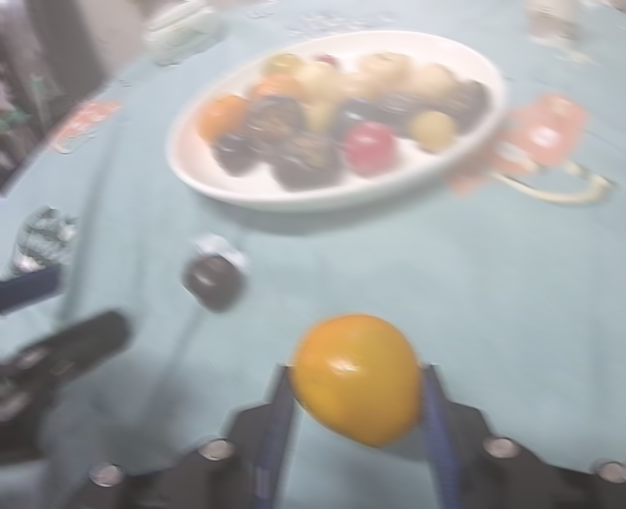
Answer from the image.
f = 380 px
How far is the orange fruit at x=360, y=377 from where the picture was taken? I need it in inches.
Somewhere near 3.9in.
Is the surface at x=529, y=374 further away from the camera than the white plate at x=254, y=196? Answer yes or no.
no
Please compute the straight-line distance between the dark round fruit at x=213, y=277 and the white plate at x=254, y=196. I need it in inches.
It comes to 1.9in.
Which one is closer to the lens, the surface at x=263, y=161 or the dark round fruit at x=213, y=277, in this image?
The dark round fruit at x=213, y=277 is nearer the lens.
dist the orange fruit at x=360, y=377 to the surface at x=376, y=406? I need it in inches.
That's roughly 0.4in.
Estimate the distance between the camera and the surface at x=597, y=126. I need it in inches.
Close to 7.6in.
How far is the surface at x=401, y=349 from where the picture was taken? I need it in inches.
Approximately 4.2in.
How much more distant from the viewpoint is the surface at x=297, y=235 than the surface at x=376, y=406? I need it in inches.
Roughly 4.9in farther from the camera.
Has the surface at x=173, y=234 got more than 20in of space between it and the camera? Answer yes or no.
no
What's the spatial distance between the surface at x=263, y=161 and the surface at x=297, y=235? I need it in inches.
I'd say 3.1in.
